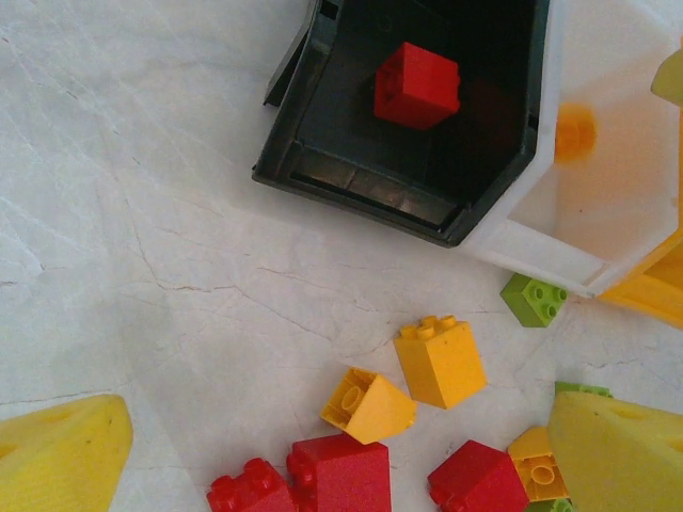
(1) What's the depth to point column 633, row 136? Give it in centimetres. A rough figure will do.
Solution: The camera is 28 centimetres from point column 633, row 136.
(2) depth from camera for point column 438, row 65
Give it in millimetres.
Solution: Roughly 240 millimetres from the viewpoint.
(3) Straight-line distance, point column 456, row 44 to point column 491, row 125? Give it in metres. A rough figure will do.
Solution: Looks like 0.09 metres.
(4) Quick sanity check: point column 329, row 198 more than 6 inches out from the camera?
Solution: Yep.
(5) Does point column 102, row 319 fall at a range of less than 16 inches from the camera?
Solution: Yep.
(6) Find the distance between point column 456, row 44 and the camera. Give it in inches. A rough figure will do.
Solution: The camera is 11 inches from point column 456, row 44.
